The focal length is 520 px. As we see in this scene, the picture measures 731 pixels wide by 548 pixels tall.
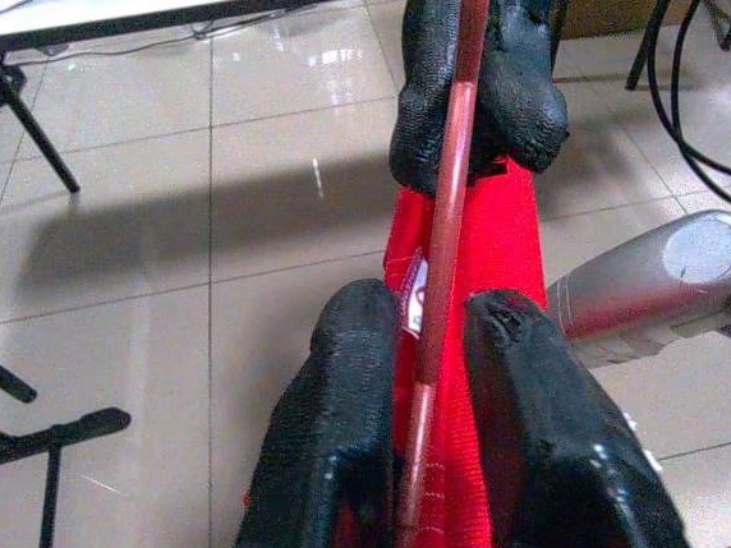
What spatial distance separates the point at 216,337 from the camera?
1.064 metres

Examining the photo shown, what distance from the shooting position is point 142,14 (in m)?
0.487

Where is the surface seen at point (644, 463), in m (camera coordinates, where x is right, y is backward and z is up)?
(0.033, -0.059, -0.022)

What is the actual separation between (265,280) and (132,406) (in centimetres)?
35.3

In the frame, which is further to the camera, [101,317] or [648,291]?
[101,317]

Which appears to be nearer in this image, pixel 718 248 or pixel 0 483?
pixel 718 248

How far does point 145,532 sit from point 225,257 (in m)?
0.556

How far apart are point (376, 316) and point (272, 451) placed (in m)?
0.026

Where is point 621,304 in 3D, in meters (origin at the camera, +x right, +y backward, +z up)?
(0.194, -0.386, -0.023)

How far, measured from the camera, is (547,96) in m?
0.102

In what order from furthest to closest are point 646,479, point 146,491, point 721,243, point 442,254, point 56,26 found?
point 146,491
point 56,26
point 721,243
point 442,254
point 646,479

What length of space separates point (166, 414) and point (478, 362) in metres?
1.026

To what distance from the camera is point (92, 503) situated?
36.61 inches

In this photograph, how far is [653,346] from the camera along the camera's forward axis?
397mm

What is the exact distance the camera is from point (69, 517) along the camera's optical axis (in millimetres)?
920

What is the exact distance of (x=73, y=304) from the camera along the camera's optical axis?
3.819 ft

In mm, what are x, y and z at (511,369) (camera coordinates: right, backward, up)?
(20, -69, -13)

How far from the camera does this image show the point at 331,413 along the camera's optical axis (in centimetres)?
6.3

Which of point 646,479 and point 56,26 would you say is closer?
point 646,479

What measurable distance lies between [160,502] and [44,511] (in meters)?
0.204

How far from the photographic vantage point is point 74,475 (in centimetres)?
95.8

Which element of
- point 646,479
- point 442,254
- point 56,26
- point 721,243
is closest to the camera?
point 646,479

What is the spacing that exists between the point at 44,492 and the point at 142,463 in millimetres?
176
